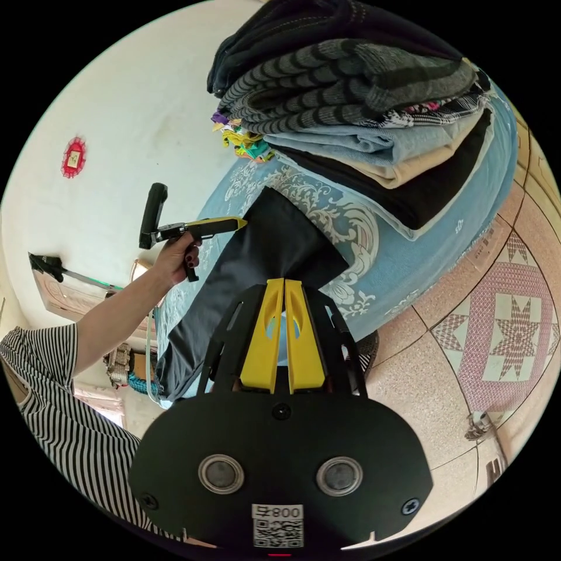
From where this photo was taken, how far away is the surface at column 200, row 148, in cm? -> 81.8
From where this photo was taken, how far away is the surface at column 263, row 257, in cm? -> 44.6
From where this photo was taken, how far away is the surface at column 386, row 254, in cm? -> 26.2
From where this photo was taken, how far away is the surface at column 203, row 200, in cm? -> 115.1
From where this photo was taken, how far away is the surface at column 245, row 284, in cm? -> 47.4
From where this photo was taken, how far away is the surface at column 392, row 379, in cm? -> 76.4
